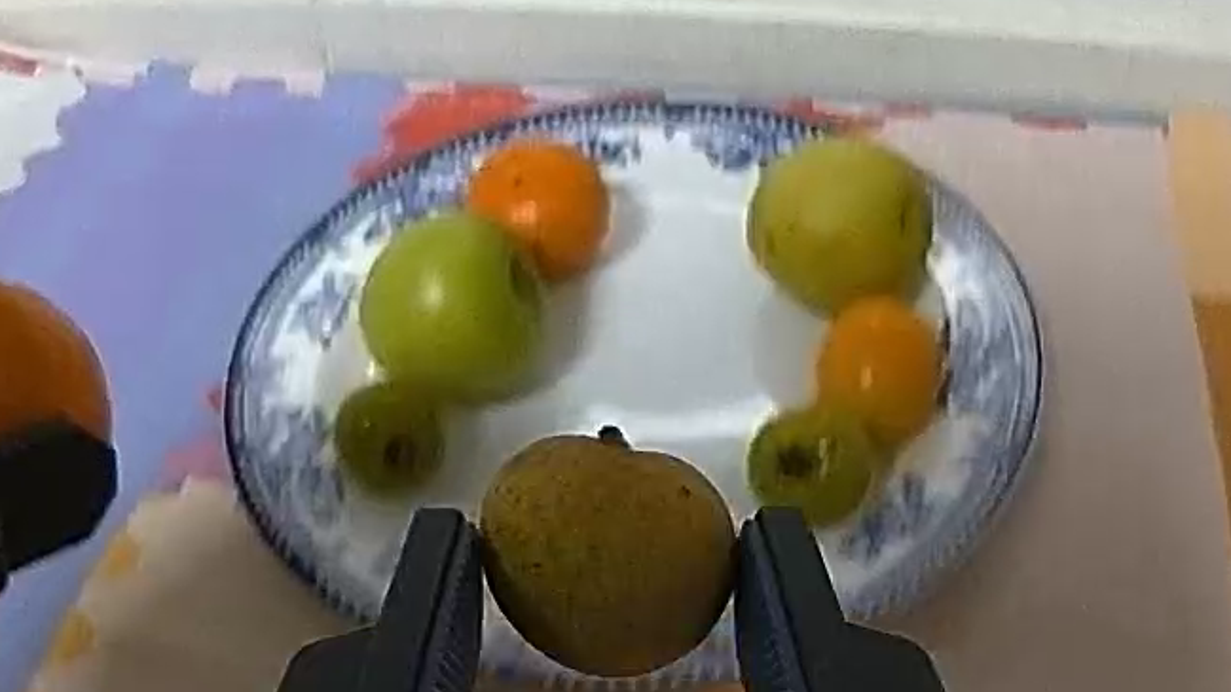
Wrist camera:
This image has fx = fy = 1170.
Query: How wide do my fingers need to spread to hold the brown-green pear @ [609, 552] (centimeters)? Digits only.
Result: 2.7
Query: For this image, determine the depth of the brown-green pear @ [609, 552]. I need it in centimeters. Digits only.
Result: 11.0
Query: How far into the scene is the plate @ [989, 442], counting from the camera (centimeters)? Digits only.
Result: 26.5
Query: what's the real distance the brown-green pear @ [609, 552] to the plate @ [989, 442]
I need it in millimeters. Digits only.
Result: 180
